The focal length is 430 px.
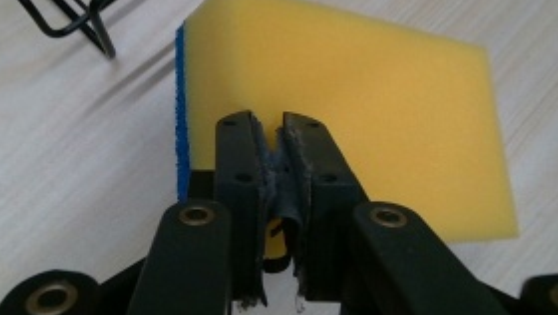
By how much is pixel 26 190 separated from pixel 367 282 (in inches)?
5.77

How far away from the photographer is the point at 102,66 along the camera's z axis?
18.0 cm

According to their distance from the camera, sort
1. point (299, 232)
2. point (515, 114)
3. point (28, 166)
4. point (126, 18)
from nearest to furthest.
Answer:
1. point (299, 232)
2. point (28, 166)
3. point (126, 18)
4. point (515, 114)

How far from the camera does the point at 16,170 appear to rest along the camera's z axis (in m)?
0.163

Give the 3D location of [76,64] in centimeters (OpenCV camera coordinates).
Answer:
(-8.9, -4.1, 17.8)

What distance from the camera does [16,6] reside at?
0.180m

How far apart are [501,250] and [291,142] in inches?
5.39

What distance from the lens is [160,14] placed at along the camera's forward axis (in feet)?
0.628

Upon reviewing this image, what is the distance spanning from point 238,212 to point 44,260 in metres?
0.116

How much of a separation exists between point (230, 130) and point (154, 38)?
0.356 ft

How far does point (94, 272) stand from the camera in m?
0.160

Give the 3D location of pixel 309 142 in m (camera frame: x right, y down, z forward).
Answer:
(0.006, -0.003, 0.096)

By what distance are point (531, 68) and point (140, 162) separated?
0.618 feet

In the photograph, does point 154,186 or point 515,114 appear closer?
point 154,186

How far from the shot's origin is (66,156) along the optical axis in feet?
0.551

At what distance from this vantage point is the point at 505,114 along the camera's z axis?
0.210 metres

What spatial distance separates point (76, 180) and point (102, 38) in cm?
5.8

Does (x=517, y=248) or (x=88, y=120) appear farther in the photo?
(x=517, y=248)

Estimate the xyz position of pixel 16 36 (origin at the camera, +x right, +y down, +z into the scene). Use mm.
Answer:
(-117, -54, 176)

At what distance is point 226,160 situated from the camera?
0.285ft

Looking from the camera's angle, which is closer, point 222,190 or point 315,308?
point 222,190

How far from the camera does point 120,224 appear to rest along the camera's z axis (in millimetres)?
166

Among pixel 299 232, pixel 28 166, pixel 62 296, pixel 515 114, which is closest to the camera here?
pixel 62 296
